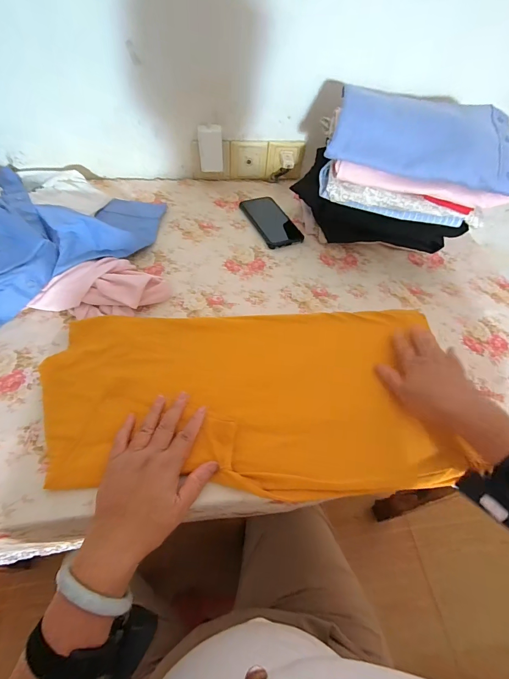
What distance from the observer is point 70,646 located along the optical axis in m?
0.281

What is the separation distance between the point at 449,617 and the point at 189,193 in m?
1.386

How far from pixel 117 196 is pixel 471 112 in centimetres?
69.4

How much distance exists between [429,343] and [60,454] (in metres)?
0.516

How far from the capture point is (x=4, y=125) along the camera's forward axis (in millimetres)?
656

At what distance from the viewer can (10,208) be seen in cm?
55.9

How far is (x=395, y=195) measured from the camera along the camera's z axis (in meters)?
0.538

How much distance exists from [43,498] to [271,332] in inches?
13.84

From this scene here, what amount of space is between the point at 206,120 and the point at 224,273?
14.40 inches

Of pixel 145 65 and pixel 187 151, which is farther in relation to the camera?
pixel 187 151

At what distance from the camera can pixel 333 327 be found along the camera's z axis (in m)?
0.510

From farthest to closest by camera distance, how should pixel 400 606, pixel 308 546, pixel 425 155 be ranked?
pixel 400 606 > pixel 308 546 > pixel 425 155

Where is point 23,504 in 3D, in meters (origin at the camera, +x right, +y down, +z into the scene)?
(-0.252, 0.180, 0.354)

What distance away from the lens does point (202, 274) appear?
58.8 centimetres

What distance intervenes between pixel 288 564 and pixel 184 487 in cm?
30.9

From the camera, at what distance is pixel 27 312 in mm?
514

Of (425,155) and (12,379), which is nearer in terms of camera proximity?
(12,379)

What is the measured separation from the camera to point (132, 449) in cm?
37.2

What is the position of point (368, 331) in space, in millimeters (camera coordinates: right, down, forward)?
(179, -12, 508)

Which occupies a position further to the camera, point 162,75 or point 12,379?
point 162,75

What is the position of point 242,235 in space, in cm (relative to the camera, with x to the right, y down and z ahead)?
(-2.4, -20.8, 65.0)

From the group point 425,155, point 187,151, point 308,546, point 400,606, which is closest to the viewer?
point 425,155

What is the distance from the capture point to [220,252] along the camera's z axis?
2.033 ft
